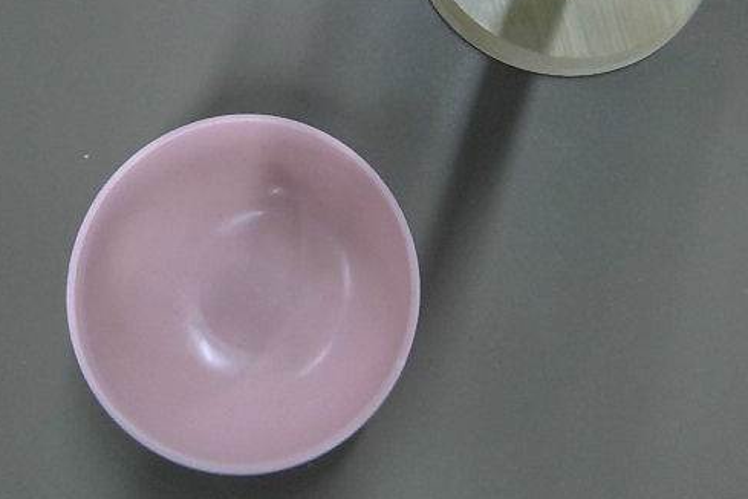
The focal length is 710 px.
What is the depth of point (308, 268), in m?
0.331
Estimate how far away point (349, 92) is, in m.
0.346
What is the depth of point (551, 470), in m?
0.311
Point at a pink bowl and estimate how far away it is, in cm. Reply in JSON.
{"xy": [245, 283], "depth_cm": 33.0}
